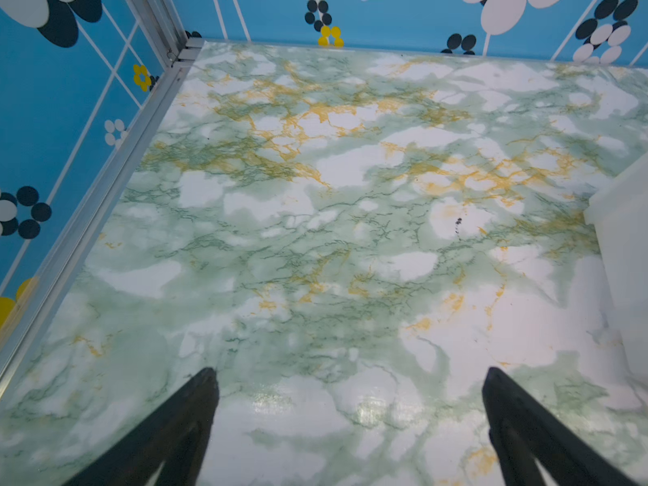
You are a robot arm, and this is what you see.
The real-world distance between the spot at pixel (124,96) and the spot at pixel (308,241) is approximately 316 millimetres.
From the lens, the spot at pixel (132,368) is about 210 millimetres away.
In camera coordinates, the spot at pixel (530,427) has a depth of 68 millimetres.
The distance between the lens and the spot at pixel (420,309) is 213 millimetres.
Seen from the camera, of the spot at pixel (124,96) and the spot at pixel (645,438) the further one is the spot at pixel (124,96).
